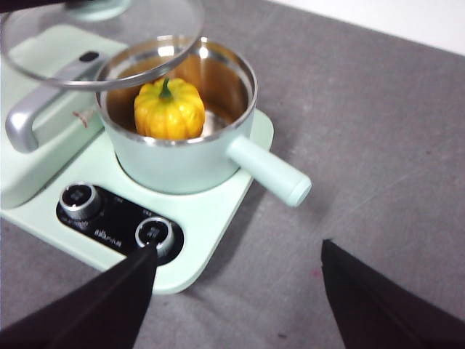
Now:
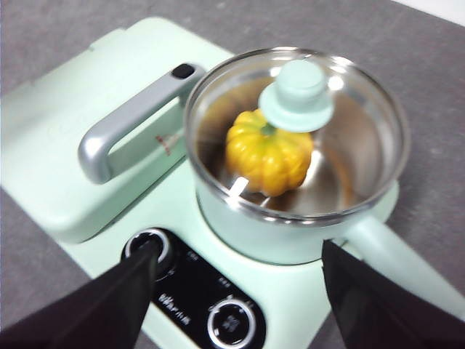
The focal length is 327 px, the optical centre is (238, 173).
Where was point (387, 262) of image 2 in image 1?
[254, 162]
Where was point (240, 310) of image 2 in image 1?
[160, 223]
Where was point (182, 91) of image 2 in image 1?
[90, 72]
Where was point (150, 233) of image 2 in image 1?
[78, 184]
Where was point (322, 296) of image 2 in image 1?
[224, 208]
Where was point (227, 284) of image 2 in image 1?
[150, 214]
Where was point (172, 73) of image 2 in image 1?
[79, 59]
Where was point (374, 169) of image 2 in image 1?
[243, 108]
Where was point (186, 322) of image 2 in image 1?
[119, 245]
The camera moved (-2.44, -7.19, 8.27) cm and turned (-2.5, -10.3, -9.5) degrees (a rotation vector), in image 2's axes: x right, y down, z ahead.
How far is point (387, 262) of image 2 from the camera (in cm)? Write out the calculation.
Same point in image 1: (254, 162)
Lens distortion: small
Without the rotation = (254, 162) rotated by (2.5, 10.3, 9.5) degrees = (317, 155)
Shift in y = 155 - 262 = -107 px
Pixels from centre = 155 - 173 = -18 px
Depth = (focal length * move down - pixels from centre * move ahead) / shift = (327 * (-7.19) - (-18) * 8.27) / (-107) = (-2351.13 - (-148.86)) / (-107) = -2202.27 / (-107) = 20.6 cm
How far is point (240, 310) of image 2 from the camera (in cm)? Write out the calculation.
Same point in image 1: (160, 223)
Lens distortion: small
Without the rotation = (160, 223) rotated by (2.5, 10.3, 9.5) degrees = (214, 199)
Shift in y = 199 - 310 = -111 px
Pixels from centre = 199 - 173 = 26 px
Depth = (focal length * move down - pixels from centre * move ahead) / shift = (327 * (-7.19) - 26 * 8.27) / (-111) = (-2351.13 - 215.02) / (-111) = -2566.15 / (-111) = 23.1 cm
